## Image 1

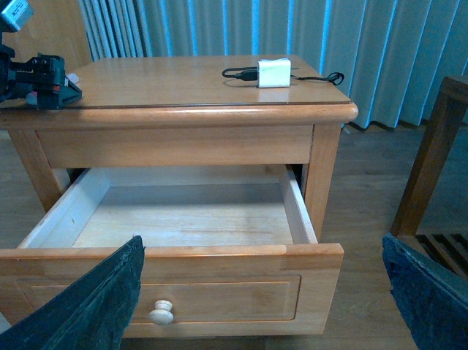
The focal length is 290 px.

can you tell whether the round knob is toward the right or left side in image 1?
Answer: left
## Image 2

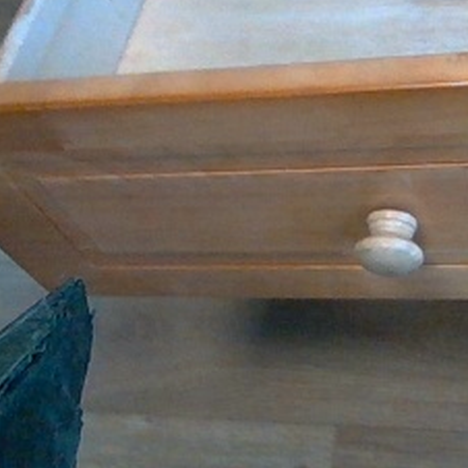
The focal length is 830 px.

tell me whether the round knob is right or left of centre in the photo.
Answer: right
